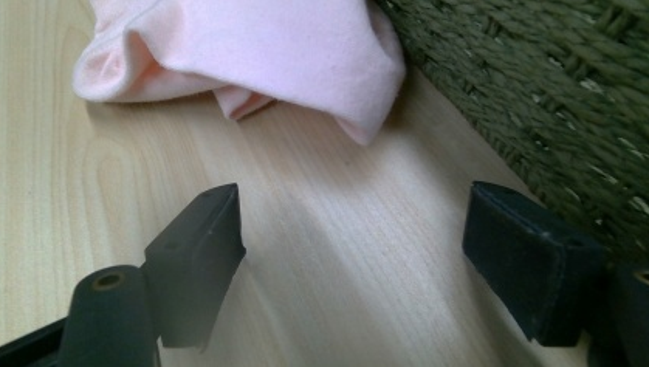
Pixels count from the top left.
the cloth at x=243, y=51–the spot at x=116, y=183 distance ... 0.071m.
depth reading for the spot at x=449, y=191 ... 0.115m.
